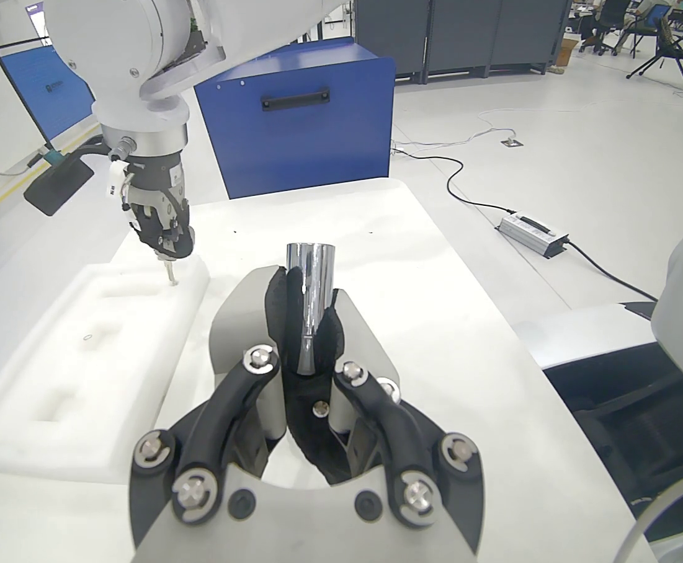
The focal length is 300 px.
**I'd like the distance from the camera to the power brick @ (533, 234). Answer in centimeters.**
I'd say 141.1 cm.

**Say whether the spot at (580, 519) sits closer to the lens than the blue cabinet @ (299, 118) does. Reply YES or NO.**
YES

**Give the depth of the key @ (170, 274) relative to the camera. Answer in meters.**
About 0.386 m.

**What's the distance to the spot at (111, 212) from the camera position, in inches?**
I'd estimate 76.5 in.

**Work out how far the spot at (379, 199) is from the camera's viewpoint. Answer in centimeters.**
Its depth is about 61.3 cm.

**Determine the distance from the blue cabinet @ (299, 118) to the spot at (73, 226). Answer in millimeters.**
Roughly 2147 mm.

